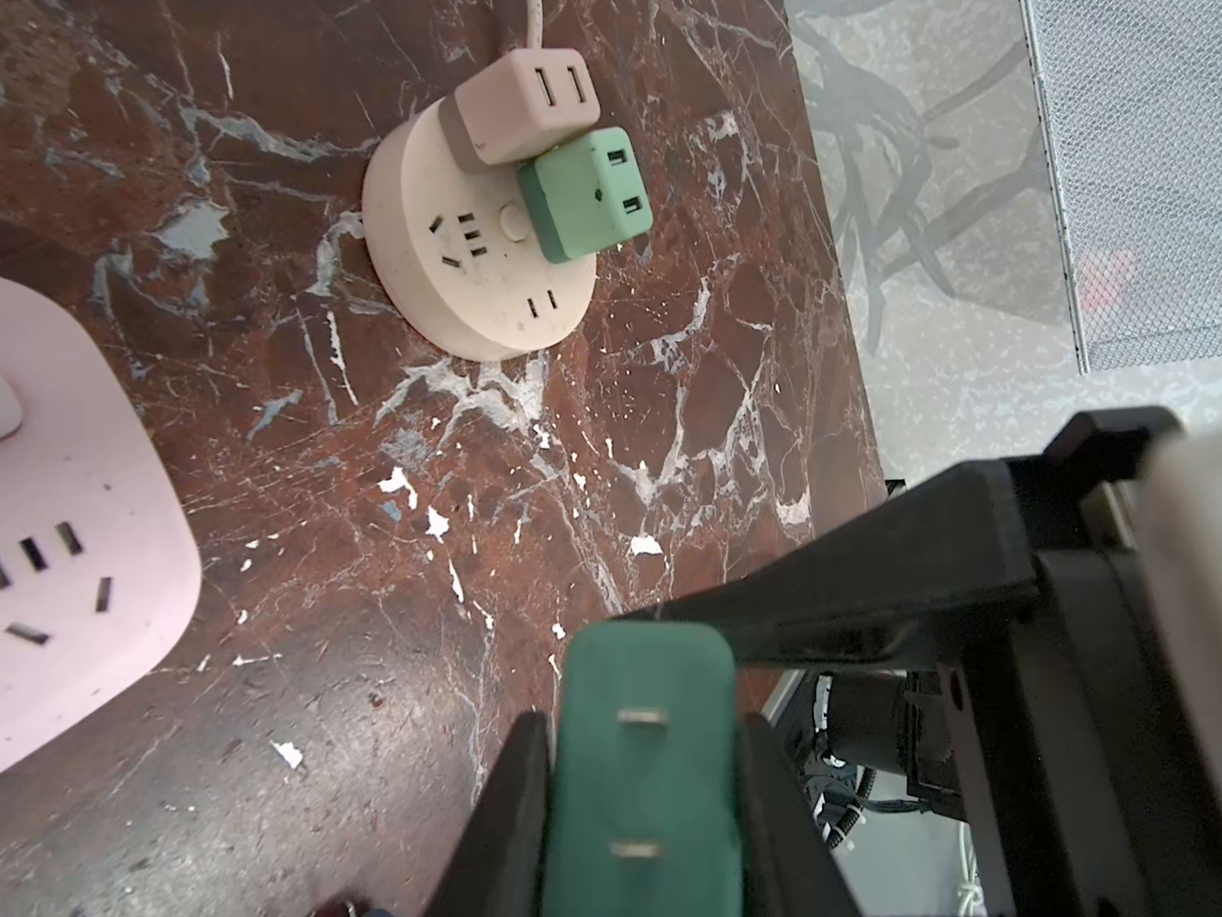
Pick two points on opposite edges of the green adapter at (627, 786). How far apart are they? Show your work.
Physical span ~ 2.3 cm
Edges: (552, 786), (734, 786)
Span in pixels = 734 - 552 = 182 px
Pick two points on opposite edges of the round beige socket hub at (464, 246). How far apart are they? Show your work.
Physical span ~ 6.7 cm
Edges: (395, 305), (522, 198)
Span in pixels = sqrt((522 - 395)**2 + (305 - 198)**2) = 166 px
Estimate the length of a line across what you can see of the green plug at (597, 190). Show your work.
Physical span ~ 5.0 cm
Edges: (530, 216), (640, 174)
Span in pixels = sqrt((640 - 530)**2 + (216 - 174)**2) = 118 px
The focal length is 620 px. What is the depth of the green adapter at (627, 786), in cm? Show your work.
Depth = focal length * physical span / span in pixels = 620 * 2.3 / 182 = 7.8 cm
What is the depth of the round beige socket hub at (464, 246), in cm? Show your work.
Depth = focal length * physical span / span in pixels = 620 * 6.7 / 166 = 25.0 cm
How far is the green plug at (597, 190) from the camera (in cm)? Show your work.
Depth = focal length * physical span / span in pixels = 620 * 5.0 / 118 = 26.3 cm
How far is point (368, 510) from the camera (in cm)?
22.8
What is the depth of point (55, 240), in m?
0.168
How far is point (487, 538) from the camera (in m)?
0.268
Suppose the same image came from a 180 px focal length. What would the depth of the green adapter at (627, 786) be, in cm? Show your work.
Depth = focal length * physical span / span in pixels = 180 * 2.3 / 182 = 2.3 cm
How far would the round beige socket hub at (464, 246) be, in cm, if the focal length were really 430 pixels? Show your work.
Depth = focal length * physical span / span in pixels = 430 * 6.7 / 166 = 17.4 cm
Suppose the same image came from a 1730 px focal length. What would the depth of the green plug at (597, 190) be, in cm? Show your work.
Depth = focal length * physical span / span in pixels = 1730 * 5.0 / 118 = 73.3 cm
